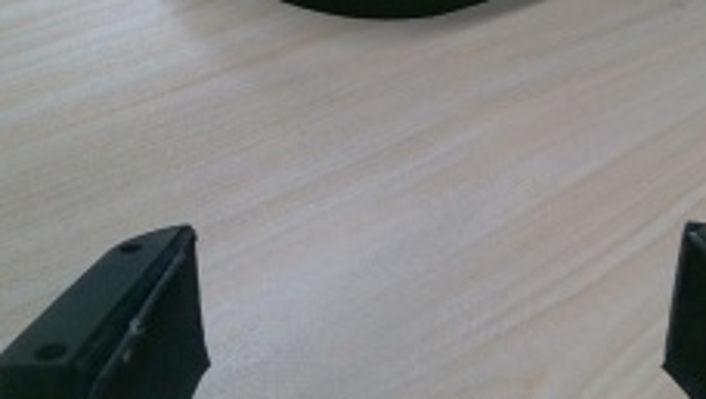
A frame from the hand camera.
Depth order question: does the spot at (469,193) come after the spot at (385,7) going away from the camera?
A: Yes B: No
B
How much farther off is the spot at (388,57) than the spot at (475,369)?
A: 0.04 m B: 0.05 m
B
the spot at (7,51) vs the spot at (571,106), which is further away
A: the spot at (571,106) B: the spot at (7,51)
A
